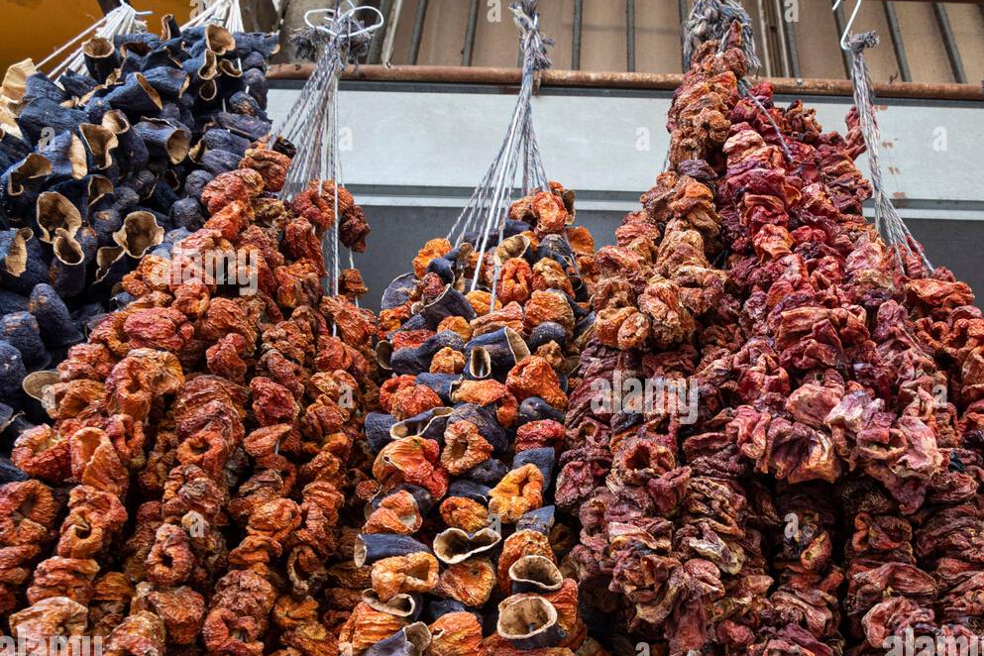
<question>What's the real length of the knotted string at (874, 146), longest dimension?</question>
<answer>0.34 metres</answer>
<question>Compute the depth of the knotted string at (874, 146) in camera coordinates.</question>
<answer>1.61 metres</answer>
